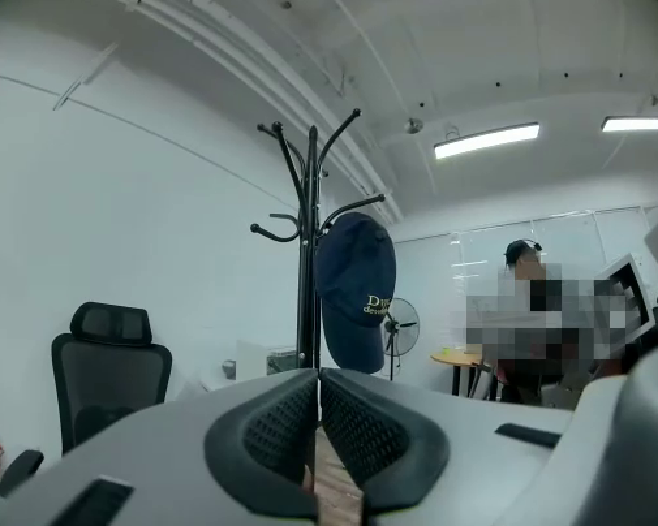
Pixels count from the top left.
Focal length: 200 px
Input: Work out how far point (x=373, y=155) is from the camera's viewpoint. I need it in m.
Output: 3.02 m
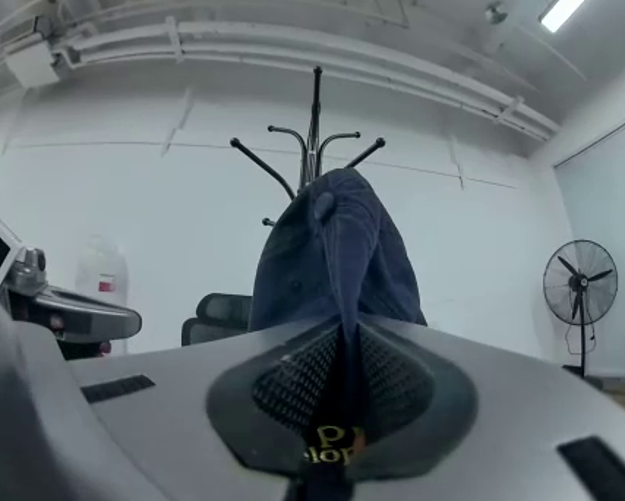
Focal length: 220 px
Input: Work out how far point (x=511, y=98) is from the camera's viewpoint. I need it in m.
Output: 1.35 m
